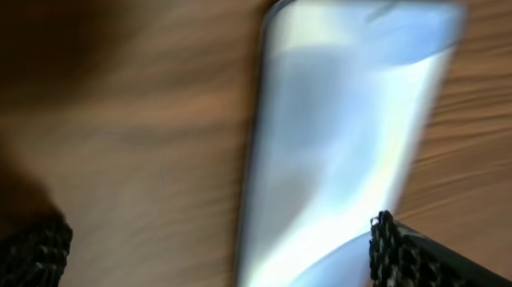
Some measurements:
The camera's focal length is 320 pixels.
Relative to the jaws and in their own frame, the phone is 0.048 metres to the right, 0.045 metres up and 0.041 metres forward.
